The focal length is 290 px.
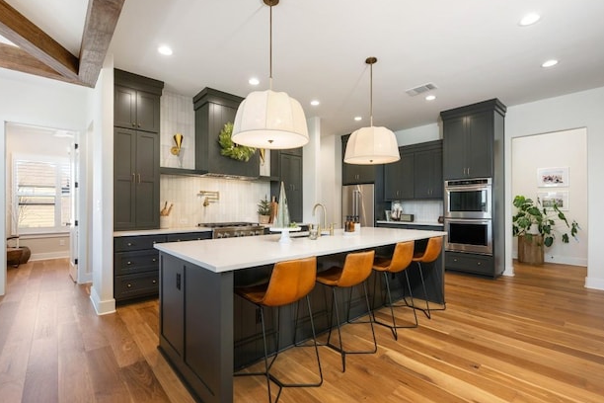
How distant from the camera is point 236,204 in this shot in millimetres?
5098

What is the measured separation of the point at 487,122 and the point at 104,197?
558cm

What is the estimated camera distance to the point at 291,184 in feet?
18.4

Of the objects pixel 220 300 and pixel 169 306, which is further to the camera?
pixel 169 306

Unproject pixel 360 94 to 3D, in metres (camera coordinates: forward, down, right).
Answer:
(4.46, -1.64, 0.90)

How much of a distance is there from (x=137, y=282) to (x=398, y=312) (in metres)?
3.10

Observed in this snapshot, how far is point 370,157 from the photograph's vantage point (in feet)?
10.4

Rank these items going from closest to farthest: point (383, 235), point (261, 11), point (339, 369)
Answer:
point (339, 369), point (261, 11), point (383, 235)

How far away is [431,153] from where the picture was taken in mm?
5702

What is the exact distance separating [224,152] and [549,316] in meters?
4.53

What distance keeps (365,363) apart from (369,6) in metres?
2.92

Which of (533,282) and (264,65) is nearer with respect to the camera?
(264,65)

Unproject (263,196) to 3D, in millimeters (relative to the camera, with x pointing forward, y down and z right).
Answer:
(5469, -100, -733)

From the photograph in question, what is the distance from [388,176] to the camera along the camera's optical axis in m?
6.38

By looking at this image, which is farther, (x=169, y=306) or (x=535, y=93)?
(x=535, y=93)

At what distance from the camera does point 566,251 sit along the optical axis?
19.4 ft

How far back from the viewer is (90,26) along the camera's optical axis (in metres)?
2.21

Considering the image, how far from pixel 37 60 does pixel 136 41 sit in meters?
1.05

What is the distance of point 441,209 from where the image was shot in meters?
5.90

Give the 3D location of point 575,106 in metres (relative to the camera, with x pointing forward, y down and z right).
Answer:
(4.41, -1.45, 4.16)

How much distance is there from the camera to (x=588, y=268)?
430 centimetres

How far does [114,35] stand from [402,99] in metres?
3.86

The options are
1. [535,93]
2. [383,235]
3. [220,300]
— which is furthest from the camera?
[535,93]
